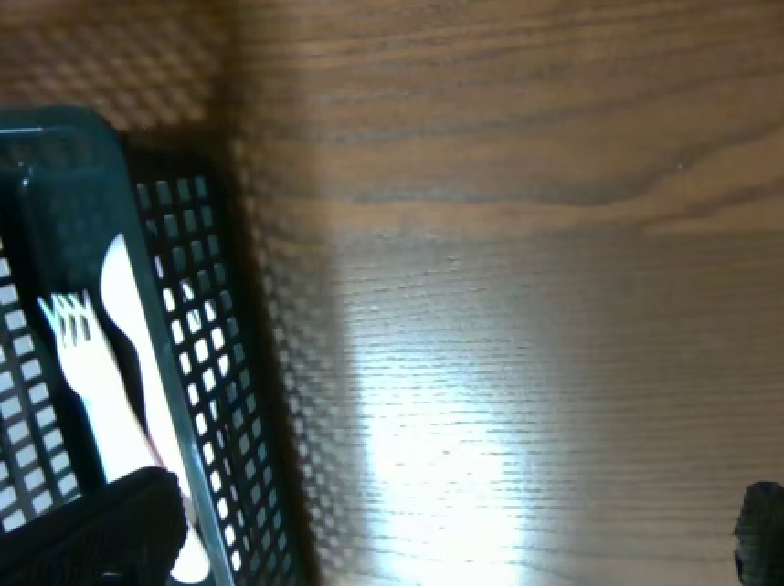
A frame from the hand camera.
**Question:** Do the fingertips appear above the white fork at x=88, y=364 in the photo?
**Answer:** no

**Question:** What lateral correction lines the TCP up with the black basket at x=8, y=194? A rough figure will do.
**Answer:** left 20 cm

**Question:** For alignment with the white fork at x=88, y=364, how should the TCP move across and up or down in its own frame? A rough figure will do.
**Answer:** left 17 cm and down 7 cm

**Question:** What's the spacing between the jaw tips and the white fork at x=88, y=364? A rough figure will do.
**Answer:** approx. 25 cm

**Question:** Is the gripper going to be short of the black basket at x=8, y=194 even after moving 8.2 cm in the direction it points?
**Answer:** yes

